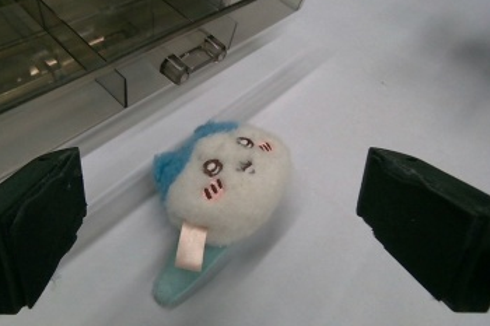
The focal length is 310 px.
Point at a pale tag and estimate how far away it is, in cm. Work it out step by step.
Pixel: (192, 238)
Edges: (187, 268), (194, 225)
Span in the image = √((194 - 187)² + (268 - 225)²) = 44 px
Real span ≈ 1.6 cm
Depth = focal length · real span / span in the image = 310 · 1.6 / 44 = 11.3 cm
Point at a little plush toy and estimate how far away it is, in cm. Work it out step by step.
Pixel: (220, 176)
Edges: (157, 157), (237, 240)
Span in the image = √((237 - 157)² + (240 - 157)²) = 115 px
Real span ≈ 5.0 cm
Depth = focal length · real span / span in the image = 310 · 5.0 / 115 = 13.5 cm
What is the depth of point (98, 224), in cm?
14.0
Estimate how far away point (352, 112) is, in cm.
20.7
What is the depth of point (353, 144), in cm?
19.0
